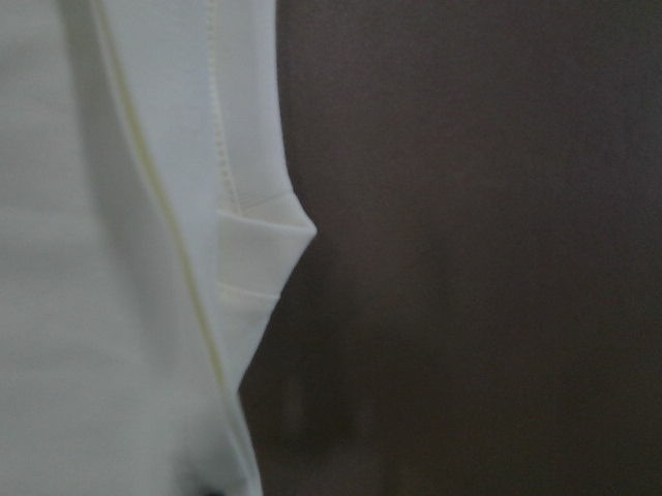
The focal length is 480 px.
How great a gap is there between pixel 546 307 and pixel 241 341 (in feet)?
0.367

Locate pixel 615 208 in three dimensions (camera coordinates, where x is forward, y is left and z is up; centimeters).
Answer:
(18.6, -11.0, 1.5)

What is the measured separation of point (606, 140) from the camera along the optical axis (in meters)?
0.184

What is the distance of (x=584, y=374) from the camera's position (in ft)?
0.597

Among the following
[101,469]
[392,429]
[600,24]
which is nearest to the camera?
[101,469]

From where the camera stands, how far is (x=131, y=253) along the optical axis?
0.135 meters

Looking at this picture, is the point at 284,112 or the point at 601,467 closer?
the point at 284,112

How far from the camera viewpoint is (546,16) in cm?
17.6

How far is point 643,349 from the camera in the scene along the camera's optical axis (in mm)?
190

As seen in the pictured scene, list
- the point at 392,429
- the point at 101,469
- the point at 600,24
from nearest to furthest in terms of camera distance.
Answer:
the point at 101,469 < the point at 392,429 < the point at 600,24

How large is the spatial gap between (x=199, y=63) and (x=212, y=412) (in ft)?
0.338

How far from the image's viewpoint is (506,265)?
17.2 centimetres

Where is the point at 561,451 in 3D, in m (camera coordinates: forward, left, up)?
(0.179, -0.086, -0.077)

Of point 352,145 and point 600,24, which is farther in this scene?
point 600,24

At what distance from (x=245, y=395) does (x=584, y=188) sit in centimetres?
14.4

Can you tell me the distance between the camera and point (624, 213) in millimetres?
187

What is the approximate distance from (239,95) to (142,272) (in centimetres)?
5.9

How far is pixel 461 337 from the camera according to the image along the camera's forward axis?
0.547ft

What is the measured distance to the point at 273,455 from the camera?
14.8 cm

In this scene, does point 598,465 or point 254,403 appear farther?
point 598,465

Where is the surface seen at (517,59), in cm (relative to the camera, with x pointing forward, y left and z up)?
(17.3, -6.7, 6.8)

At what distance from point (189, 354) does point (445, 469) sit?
0.096 metres

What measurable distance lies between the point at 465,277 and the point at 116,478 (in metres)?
0.125
